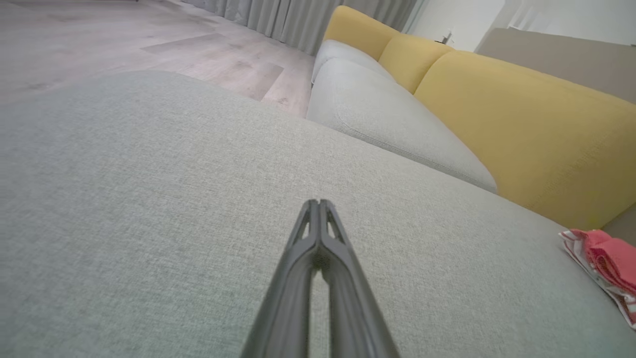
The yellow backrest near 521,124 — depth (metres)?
0.751
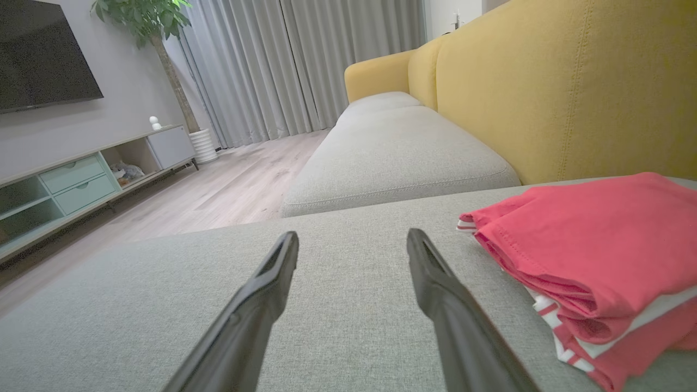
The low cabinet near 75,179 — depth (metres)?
1.703
